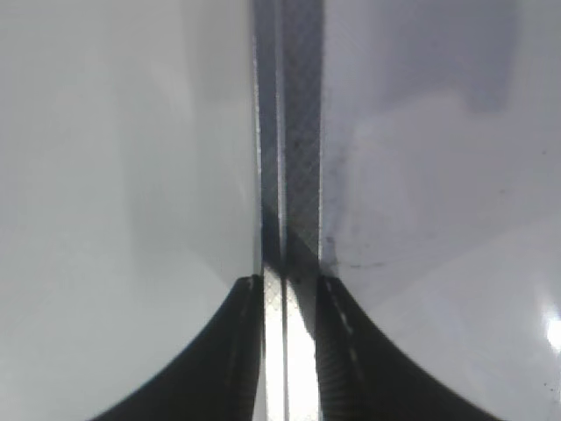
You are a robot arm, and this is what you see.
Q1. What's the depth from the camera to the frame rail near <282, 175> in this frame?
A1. 4.3 in

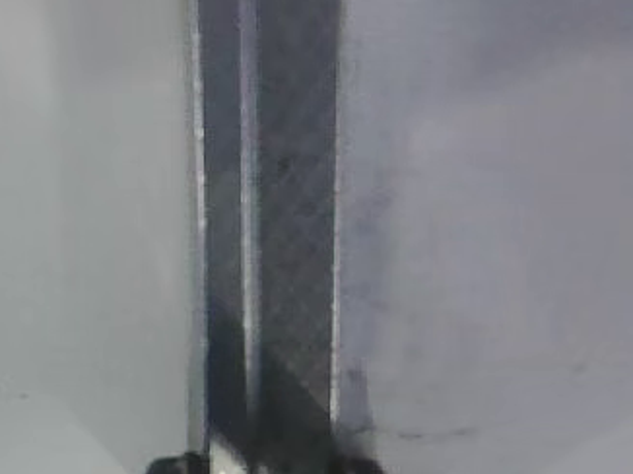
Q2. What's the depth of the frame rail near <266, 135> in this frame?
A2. 4.2 in

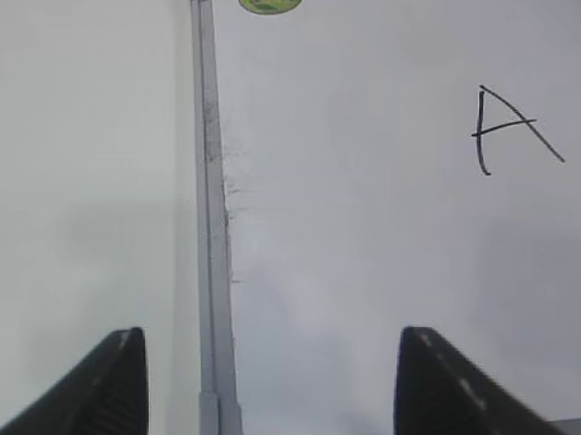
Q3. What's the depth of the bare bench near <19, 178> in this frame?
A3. 16.4 in

